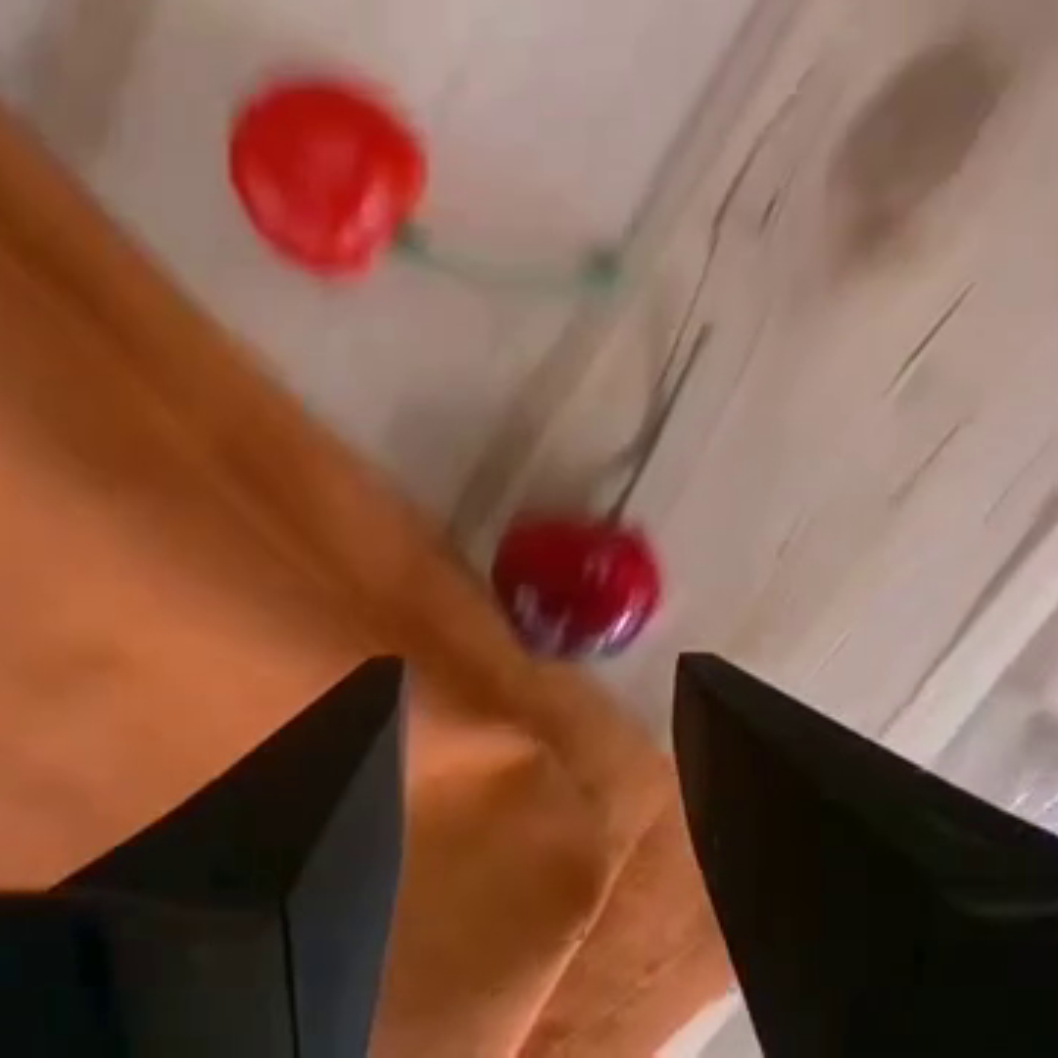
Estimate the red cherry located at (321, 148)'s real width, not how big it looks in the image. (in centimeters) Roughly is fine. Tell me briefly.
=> The width of the red cherry located at (321, 148) is 2 cm.
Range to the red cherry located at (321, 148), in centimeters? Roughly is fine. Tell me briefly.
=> The range from the camera to the red cherry located at (321, 148) is 12 cm.
